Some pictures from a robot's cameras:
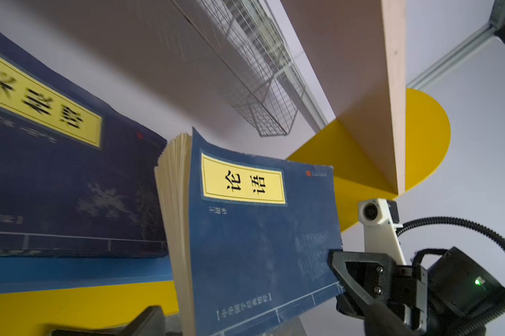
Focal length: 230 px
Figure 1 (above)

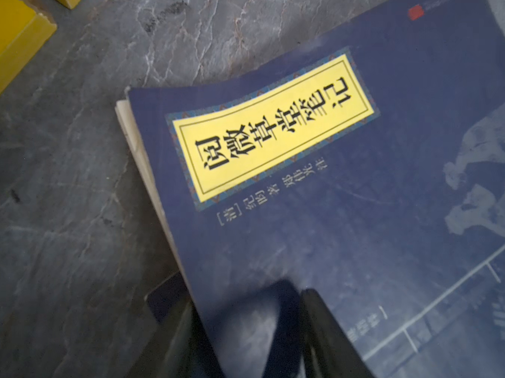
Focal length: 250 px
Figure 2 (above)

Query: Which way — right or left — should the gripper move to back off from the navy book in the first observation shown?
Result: right
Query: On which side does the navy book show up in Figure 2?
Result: right
